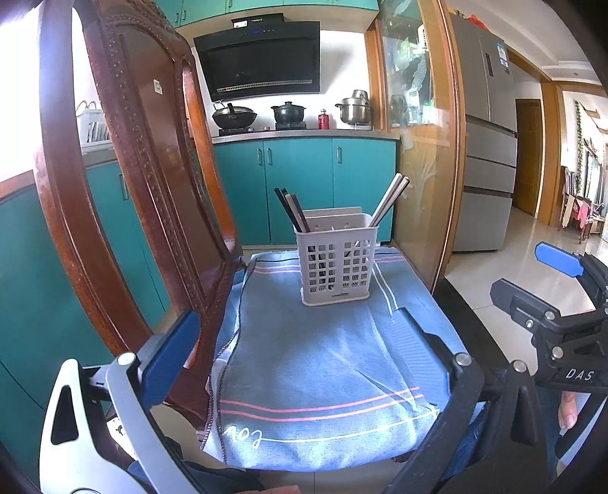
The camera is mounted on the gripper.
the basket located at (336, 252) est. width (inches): 5
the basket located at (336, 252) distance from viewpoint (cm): 36
